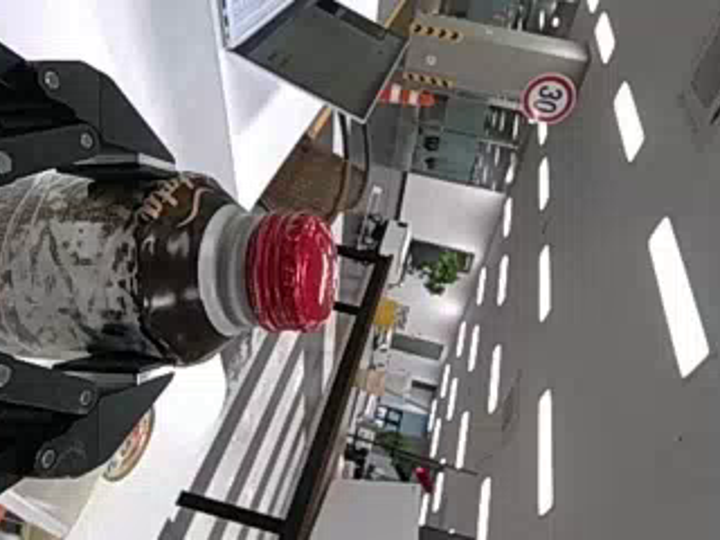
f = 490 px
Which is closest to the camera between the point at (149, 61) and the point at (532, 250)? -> the point at (149, 61)
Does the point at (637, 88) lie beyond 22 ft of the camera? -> no
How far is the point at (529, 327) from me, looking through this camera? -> 21.8 ft
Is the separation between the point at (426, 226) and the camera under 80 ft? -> yes
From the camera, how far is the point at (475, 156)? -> 34.7 ft
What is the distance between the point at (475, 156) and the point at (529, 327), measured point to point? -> 16.9 ft
